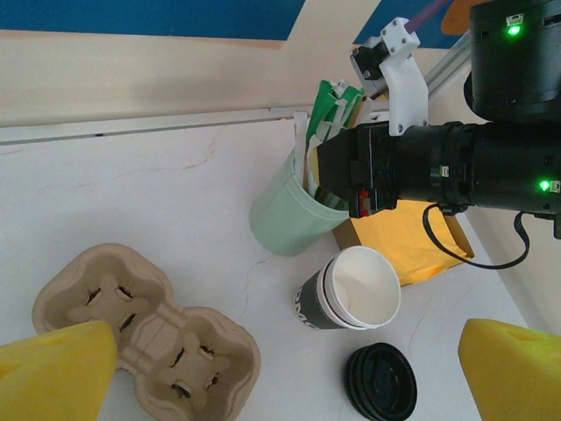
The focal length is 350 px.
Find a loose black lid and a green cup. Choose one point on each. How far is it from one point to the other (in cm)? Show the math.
Loose black lid: pixel (379, 383), depth ≈ 43.7 cm
Green cup: pixel (285, 215), depth ≈ 40.9 cm
Difference in the image plane ≈ 24.7 cm
Depth difference = 43.7 − 40.9 = 2.8 cm
Distance = √(difference in the image plane² + depth difference²) = √(24.7² + 2.8²) = 24.9 cm
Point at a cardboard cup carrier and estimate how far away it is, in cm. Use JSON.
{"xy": [140, 333], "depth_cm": 32.0}
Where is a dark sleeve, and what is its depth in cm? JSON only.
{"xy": [314, 303], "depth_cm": 40.0}
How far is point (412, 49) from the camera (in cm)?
24.2
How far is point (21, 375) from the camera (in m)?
0.065
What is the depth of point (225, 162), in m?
0.526
